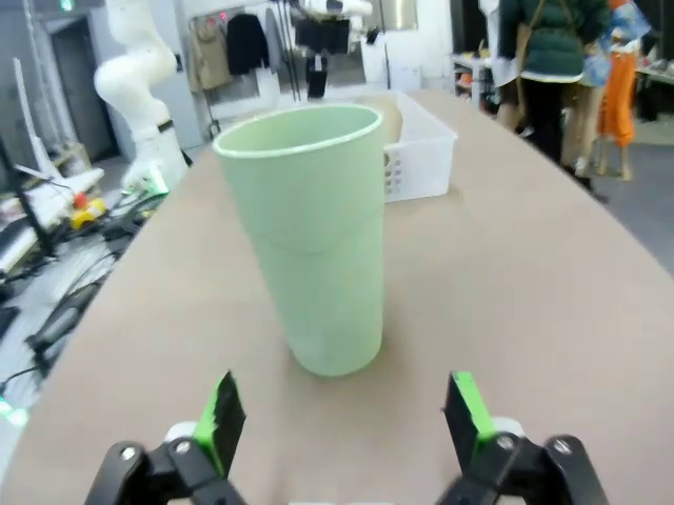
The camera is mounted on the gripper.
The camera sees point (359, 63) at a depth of 350 centimetres.
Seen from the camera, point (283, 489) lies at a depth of 19 centimetres.
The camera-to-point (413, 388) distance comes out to 24 centimetres.
